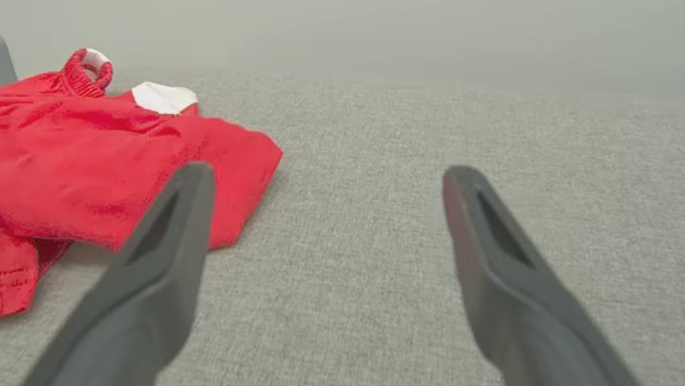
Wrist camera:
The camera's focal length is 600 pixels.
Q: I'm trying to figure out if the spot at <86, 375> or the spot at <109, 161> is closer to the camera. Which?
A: the spot at <86, 375>
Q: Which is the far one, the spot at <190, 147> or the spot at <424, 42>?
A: the spot at <424, 42>
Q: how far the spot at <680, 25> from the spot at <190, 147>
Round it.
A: around 58 cm
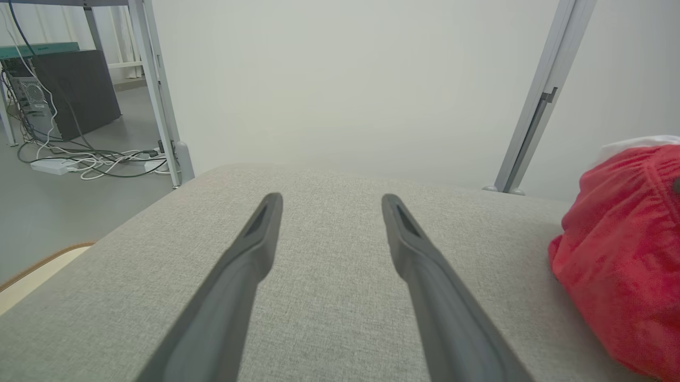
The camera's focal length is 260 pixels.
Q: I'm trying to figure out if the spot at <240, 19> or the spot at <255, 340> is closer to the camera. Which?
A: the spot at <255, 340>
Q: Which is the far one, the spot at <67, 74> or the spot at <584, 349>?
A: the spot at <67, 74>
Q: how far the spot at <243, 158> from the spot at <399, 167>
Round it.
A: around 49 cm
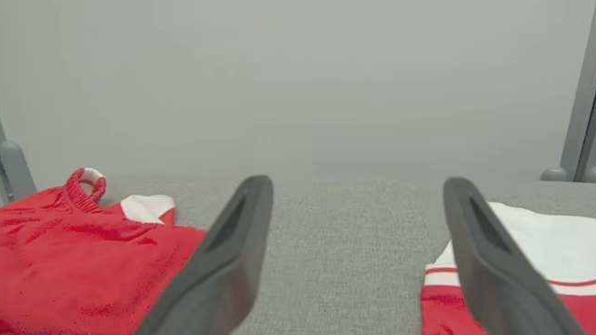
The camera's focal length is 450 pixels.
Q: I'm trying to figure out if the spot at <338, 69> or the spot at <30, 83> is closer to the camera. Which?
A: the spot at <338, 69>
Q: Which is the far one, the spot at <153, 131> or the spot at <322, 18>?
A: the spot at <153, 131>
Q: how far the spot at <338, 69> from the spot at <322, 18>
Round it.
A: around 8 cm
